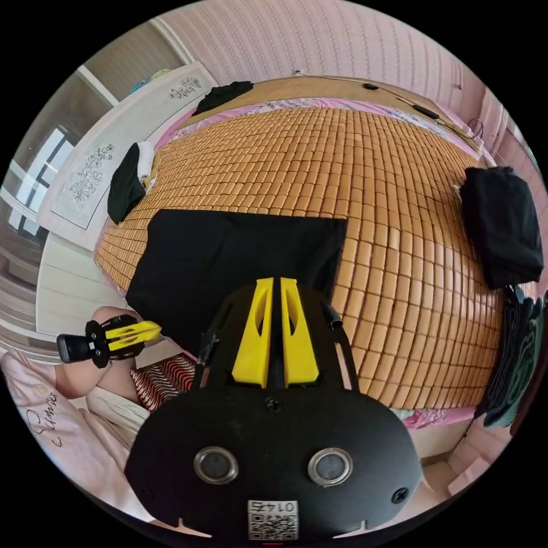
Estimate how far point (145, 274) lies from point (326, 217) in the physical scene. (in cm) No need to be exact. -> 49
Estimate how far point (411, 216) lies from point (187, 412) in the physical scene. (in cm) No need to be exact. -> 41
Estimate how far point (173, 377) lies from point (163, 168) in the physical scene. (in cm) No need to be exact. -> 90
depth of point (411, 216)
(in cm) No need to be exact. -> 24
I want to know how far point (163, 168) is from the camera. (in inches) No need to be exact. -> 22
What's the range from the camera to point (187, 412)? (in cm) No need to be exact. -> 4
